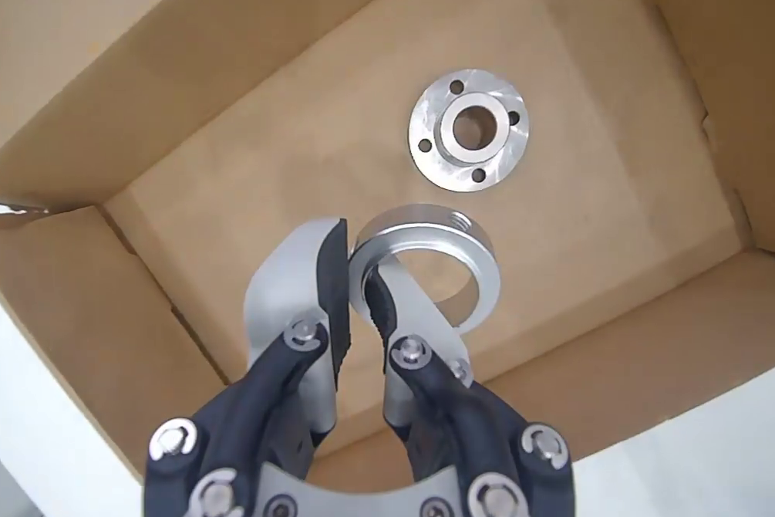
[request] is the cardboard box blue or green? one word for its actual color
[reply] brown
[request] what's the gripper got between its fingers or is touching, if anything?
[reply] the rim of a metal ring
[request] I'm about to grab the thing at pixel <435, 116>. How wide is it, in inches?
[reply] 2.2
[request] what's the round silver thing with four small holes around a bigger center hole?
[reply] a metal flange
